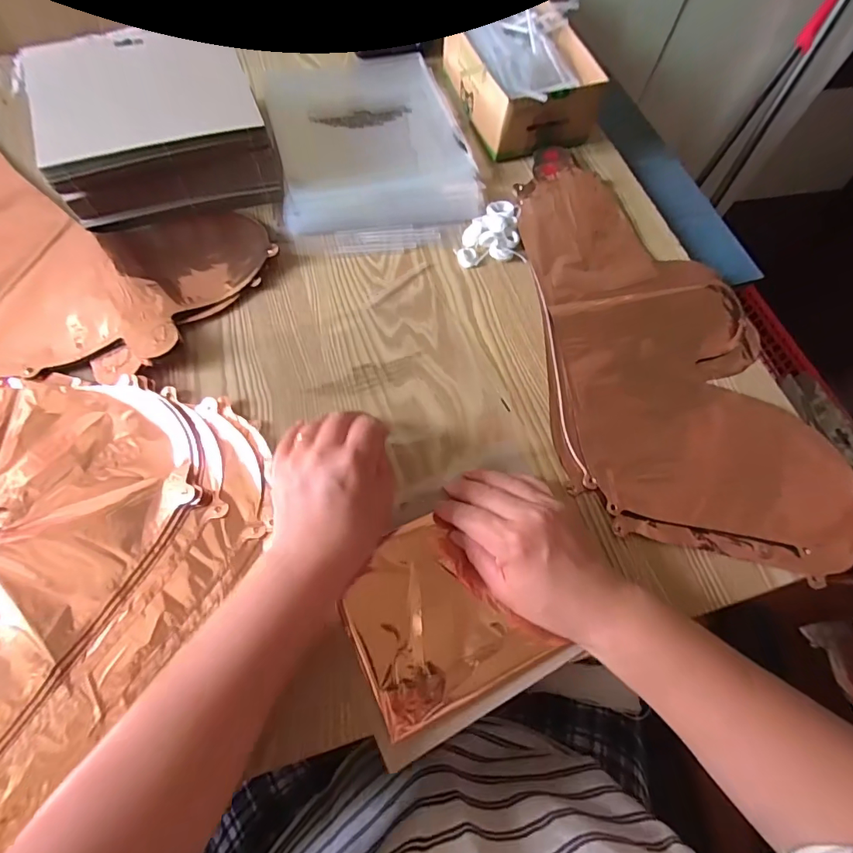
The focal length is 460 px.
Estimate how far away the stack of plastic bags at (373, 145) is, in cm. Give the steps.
Endpoints: (282, 209), (482, 183)
Actual span ≈ 23.1 cm
Span in pixels = √((482 − 282)² + (209 − 183)²) = 202 px
Distance from the camera = focal length × actual span / span in pixels = 460 × 23.1 / 202 = 52.6 cm
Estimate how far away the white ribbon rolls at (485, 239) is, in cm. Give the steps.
Endpoints: (499, 200), (499, 261)
Actual span ≈ 6.4 cm
Span in pixels = 261 − 200 = 61 px
Distance from the camera = focal length × actual span / span in pixels = 460 × 6.4 / 61 = 48.3 cm
